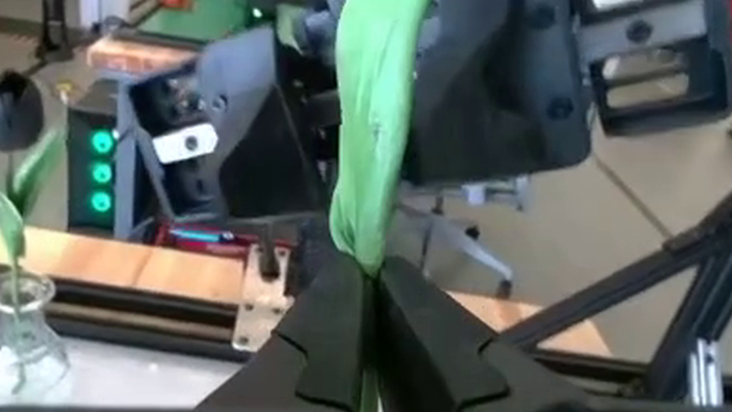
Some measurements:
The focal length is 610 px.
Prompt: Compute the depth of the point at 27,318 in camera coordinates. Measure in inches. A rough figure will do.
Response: Roughly 17 inches.

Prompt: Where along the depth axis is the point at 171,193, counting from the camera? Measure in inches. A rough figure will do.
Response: About 9 inches from the camera.

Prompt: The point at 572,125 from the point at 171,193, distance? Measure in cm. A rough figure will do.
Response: Estimated: 14 centimeters.

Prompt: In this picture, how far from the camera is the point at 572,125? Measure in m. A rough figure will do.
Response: Looks like 0.17 meters.

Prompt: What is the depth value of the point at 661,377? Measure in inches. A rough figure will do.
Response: Somewhere near 26 inches.

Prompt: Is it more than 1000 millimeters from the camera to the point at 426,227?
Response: Yes

